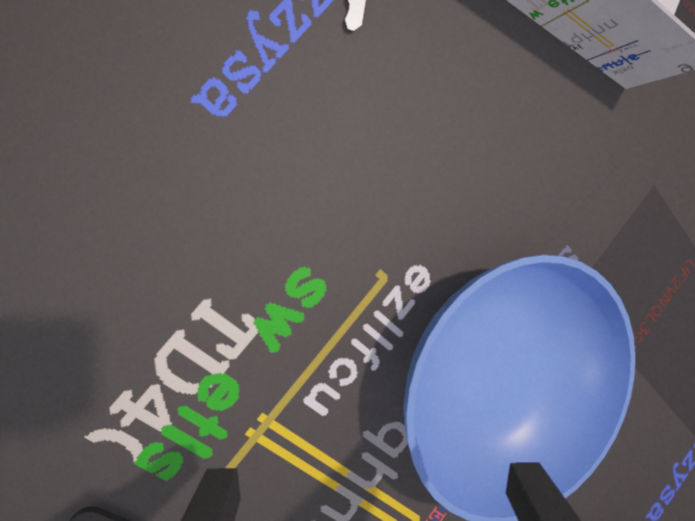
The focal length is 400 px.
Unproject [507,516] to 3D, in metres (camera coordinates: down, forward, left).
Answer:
(0.117, 0.183, -0.073)

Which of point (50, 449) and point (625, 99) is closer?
point (50, 449)

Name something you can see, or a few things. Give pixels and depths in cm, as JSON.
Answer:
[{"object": "bowl", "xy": [518, 383], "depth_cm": 21.2}]

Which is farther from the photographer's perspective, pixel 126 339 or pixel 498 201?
pixel 498 201

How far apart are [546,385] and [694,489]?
6.98 inches

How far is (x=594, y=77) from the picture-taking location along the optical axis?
206mm

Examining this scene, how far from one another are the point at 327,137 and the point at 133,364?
4.66 inches

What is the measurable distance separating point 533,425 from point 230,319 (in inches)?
6.59

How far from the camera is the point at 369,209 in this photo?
0.177 metres

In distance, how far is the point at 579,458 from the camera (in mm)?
201

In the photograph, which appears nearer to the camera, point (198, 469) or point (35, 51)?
point (35, 51)

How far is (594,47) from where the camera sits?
19.2 cm

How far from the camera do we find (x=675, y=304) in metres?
0.249

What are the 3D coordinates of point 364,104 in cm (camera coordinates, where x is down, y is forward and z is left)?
(-6.6, 17.0, -0.7)

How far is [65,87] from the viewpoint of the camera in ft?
0.447

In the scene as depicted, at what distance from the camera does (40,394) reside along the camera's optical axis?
0.479 feet

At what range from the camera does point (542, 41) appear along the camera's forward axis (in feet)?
0.635
